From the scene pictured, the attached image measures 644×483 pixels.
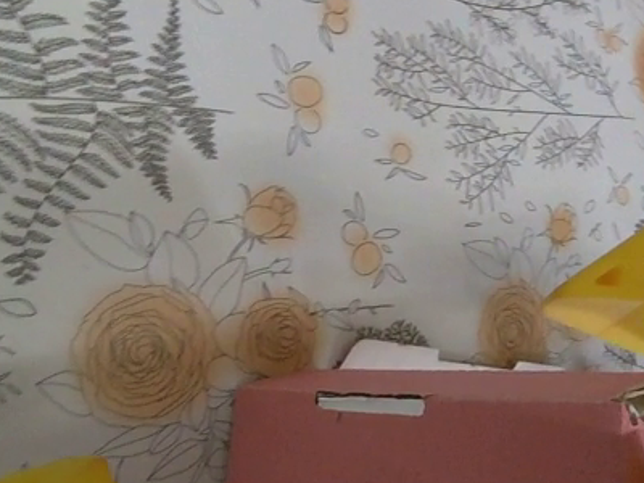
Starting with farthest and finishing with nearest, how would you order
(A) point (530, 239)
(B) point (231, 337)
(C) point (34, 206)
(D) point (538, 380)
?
1. (A) point (530, 239)
2. (B) point (231, 337)
3. (C) point (34, 206)
4. (D) point (538, 380)

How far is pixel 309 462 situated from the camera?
14.6 cm

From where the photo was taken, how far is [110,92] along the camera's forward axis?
0.608 feet

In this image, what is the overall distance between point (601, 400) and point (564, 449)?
10 mm

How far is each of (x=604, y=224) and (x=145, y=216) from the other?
0.689 ft

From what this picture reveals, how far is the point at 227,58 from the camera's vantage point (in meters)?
0.203

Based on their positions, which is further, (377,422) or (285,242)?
(285,242)

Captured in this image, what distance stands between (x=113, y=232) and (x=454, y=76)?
145 mm

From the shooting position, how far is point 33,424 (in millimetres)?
169

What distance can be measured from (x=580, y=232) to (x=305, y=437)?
0.605 ft

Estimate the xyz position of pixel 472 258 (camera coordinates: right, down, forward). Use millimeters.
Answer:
(60, 7, 246)

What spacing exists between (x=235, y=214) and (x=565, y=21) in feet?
0.621

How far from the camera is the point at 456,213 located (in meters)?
0.244

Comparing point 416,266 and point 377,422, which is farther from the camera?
point 416,266

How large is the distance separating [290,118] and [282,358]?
7.9 cm

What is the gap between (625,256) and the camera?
0.148 m

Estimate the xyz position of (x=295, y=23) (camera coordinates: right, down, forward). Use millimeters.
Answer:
(-9, -74, 216)

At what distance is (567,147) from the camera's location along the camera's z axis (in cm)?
27.8

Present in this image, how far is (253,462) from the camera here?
16.5cm

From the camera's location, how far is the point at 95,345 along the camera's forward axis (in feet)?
0.583

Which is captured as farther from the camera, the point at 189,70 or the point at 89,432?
the point at 189,70

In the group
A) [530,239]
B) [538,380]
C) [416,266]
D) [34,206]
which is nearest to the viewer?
[538,380]

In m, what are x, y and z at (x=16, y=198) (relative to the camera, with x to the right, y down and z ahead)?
(-0.080, -0.011, 0.172)
